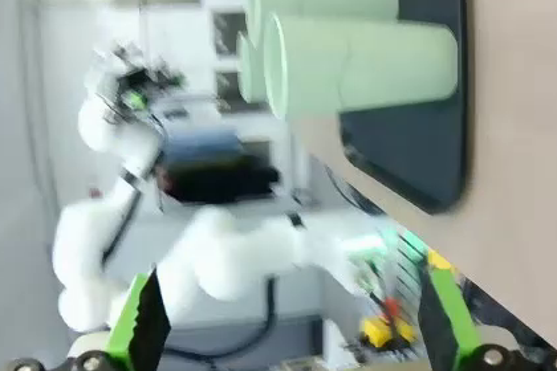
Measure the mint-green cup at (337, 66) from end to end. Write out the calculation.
Actual size ≈ 17.4 cm
Opposite edges: (264, 66), (458, 66)
Size in pixels = 458 - 264 = 194 px
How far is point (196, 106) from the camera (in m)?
4.217
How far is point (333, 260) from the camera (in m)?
0.955
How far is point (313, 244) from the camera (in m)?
0.949
